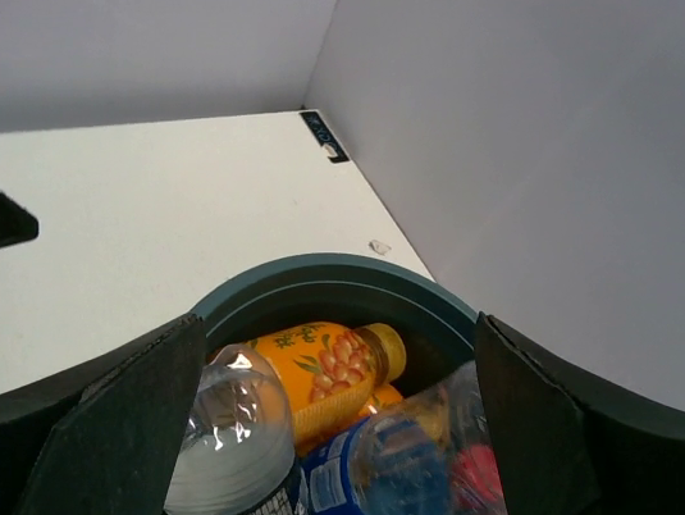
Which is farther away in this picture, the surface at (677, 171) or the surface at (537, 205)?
the surface at (537, 205)
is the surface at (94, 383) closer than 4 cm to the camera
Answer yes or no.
no
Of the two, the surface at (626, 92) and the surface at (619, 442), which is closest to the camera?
the surface at (619, 442)
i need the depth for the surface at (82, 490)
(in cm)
8.5 cm
